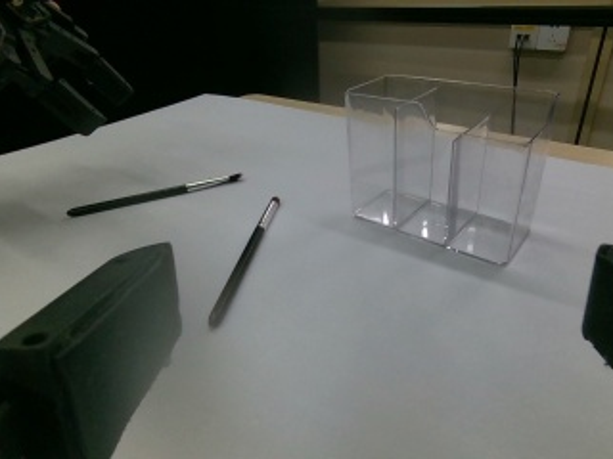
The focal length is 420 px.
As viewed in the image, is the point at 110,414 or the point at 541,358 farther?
the point at 541,358

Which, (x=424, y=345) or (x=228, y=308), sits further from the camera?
(x=228, y=308)

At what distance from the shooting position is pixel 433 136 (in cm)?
25.3

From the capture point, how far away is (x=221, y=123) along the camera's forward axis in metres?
0.580

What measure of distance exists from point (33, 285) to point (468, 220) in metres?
0.298

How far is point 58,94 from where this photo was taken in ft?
1.040

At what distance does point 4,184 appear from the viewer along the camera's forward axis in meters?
0.463

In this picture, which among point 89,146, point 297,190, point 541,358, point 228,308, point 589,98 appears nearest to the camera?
point 541,358

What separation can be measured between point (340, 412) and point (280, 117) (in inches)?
18.09

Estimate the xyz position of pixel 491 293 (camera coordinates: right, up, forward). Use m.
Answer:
(0.113, -0.039, 0.244)

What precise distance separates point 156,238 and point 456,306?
0.764 ft

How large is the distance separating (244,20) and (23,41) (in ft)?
3.062

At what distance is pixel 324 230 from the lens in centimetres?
32.4

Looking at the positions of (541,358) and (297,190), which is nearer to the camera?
(541,358)

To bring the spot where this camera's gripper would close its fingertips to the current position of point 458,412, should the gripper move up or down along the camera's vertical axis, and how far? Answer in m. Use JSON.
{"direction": "down", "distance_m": 0.077}

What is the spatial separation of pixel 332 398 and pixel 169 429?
75mm

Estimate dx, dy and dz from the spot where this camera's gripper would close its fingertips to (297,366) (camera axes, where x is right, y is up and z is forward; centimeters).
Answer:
(-2.3, -6.5, 10.5)

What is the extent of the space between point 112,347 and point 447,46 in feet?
5.297

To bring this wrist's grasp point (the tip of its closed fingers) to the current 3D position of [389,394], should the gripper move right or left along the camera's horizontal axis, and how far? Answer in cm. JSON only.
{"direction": "right", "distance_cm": 2.1}

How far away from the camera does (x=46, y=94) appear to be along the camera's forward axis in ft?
1.038

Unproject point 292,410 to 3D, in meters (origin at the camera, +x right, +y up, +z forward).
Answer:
(-0.006, -0.084, 0.195)

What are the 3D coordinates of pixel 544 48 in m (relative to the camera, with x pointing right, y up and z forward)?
(0.749, 0.569, 1.237)

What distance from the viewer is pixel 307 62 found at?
1399mm

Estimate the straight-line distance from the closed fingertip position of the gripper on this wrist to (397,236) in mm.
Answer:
202

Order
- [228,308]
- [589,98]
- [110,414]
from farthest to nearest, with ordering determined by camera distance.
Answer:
[589,98] > [228,308] > [110,414]

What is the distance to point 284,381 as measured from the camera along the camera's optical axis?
20.9cm

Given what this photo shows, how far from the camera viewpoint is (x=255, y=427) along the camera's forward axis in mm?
190
